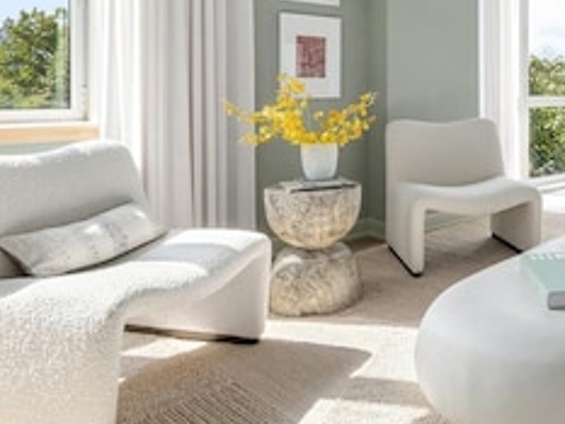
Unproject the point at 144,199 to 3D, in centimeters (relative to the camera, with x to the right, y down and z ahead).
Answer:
(-48, -6, 270)

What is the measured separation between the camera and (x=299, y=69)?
3.89 metres

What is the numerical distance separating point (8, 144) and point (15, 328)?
1.43 m

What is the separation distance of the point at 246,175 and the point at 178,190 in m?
0.40

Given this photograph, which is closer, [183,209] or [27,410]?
[27,410]

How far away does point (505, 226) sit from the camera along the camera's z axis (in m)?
3.64

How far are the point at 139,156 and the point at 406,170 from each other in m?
1.34

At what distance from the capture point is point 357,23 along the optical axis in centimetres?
410

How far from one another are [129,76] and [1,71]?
1.70 ft

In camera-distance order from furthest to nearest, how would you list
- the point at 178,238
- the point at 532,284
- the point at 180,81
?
1. the point at 180,81
2. the point at 178,238
3. the point at 532,284

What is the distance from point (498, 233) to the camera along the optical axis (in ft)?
12.2

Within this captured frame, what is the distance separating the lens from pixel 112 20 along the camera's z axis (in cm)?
324

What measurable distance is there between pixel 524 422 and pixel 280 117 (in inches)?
74.2

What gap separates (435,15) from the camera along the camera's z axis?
13.7 feet

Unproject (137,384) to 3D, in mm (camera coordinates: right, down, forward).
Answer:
(-415, 535, 2371)

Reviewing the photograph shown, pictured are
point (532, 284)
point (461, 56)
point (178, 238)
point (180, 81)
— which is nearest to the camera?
point (532, 284)

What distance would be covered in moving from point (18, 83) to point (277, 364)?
1865mm

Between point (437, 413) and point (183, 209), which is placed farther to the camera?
point (183, 209)

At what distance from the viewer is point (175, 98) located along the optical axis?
11.0ft

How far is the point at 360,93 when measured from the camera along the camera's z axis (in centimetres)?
418

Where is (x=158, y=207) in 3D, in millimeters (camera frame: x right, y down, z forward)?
(-530, -43, 3370)

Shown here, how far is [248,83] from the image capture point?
11.7 ft

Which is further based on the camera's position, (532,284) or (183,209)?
(183,209)
